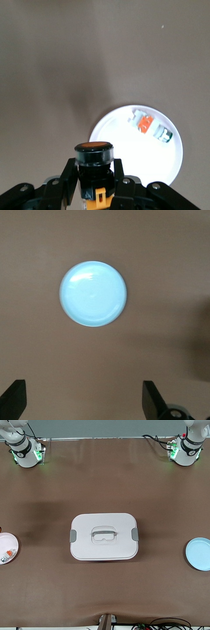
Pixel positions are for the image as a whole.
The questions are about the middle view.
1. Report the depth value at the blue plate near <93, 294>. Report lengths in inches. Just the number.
22.7
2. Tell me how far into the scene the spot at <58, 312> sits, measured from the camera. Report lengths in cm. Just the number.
59.5
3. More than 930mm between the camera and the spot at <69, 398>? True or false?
false
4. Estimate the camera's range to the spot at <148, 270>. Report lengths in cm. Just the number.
56.8
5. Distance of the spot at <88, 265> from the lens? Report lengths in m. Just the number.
0.560
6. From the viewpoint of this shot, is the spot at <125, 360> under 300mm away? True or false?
false
